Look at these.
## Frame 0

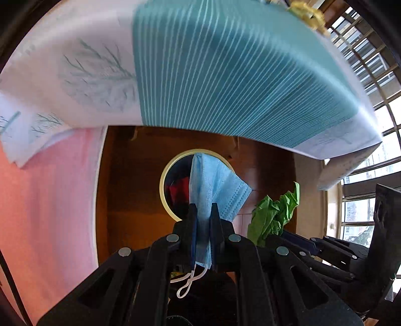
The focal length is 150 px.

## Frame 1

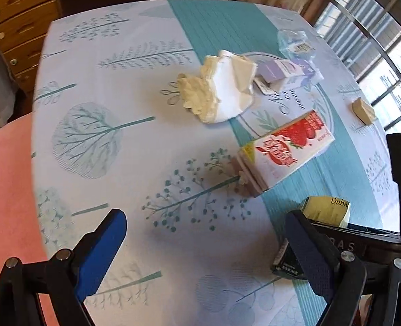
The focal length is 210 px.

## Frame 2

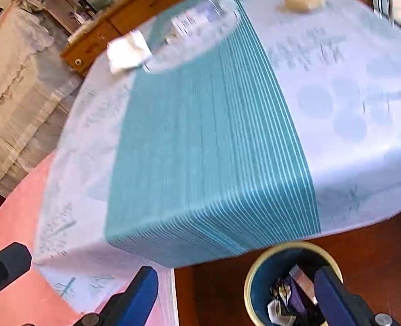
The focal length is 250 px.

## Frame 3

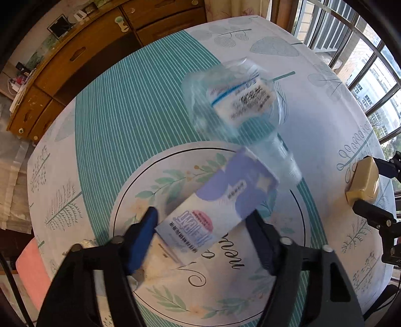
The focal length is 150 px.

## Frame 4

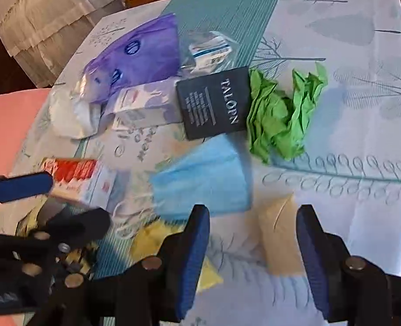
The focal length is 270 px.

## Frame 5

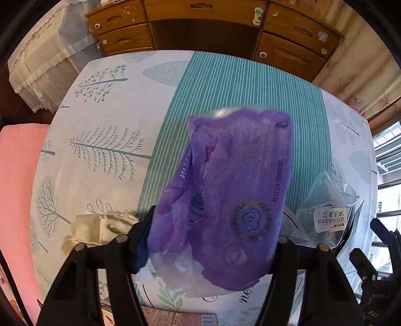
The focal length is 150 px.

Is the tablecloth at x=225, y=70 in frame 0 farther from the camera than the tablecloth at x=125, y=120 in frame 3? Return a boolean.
False
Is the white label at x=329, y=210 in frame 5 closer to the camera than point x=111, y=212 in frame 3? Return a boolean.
True
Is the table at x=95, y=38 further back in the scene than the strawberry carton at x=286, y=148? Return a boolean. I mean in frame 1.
True
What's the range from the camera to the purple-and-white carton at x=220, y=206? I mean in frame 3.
4 in.
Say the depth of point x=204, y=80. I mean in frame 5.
7 in.
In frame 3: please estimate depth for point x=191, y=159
6 in.
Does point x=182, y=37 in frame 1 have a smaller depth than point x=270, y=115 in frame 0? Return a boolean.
False
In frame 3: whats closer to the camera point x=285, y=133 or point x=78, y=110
Point x=285, y=133.
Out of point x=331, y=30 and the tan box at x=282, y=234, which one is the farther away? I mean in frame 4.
Point x=331, y=30.
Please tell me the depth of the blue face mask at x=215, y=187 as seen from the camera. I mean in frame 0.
5 in.
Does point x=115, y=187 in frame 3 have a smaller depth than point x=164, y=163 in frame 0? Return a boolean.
True
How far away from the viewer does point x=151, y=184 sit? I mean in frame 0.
25 in.
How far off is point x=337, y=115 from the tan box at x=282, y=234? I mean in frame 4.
5 in.
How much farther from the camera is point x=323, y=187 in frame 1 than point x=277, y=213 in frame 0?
4 in.
